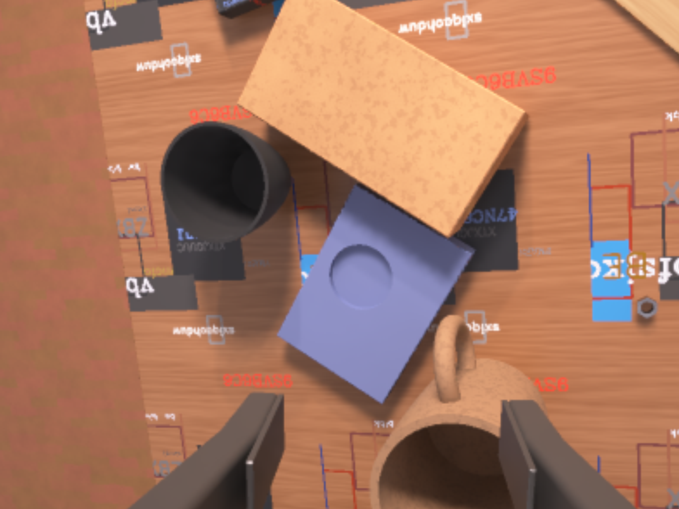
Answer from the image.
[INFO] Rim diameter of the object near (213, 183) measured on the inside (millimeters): 59mm
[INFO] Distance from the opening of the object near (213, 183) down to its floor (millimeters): 52mm
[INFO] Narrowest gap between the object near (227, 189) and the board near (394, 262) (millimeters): 32mm
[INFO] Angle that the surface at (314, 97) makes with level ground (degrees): 0 deg
